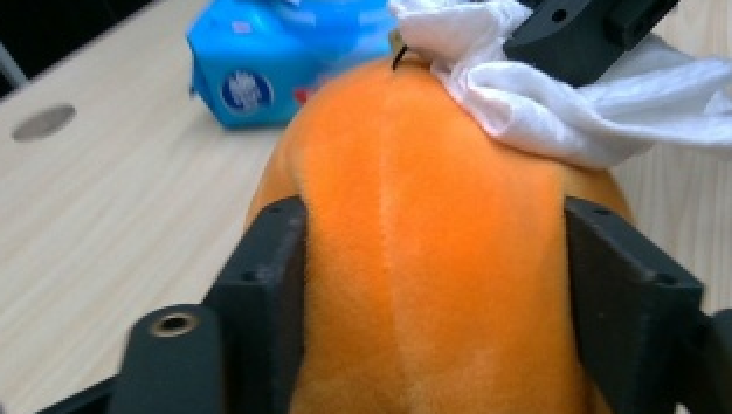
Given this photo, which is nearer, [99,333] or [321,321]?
[321,321]

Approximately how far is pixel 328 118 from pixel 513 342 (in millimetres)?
51

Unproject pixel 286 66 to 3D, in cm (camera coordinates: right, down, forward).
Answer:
(-4.6, -8.3, 30.1)

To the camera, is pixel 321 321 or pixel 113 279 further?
pixel 113 279

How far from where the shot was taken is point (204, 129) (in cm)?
35.8

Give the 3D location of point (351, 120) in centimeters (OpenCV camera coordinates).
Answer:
(-0.2, -1.6, 9.3)

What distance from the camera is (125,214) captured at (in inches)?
12.01

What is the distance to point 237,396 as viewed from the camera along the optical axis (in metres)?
0.072

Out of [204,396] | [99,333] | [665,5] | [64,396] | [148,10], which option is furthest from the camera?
[148,10]

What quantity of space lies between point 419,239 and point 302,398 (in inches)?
1.27

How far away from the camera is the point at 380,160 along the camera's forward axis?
0.087 meters

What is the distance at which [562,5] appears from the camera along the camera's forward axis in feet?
0.333

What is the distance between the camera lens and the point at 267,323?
70mm

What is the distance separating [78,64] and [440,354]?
53.0cm

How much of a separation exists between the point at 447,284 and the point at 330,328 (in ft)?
0.066

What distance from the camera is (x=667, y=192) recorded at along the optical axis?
232mm

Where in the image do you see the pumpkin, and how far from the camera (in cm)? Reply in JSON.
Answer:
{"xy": [424, 209], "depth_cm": 8.3}

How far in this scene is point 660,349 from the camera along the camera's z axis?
0.068 meters
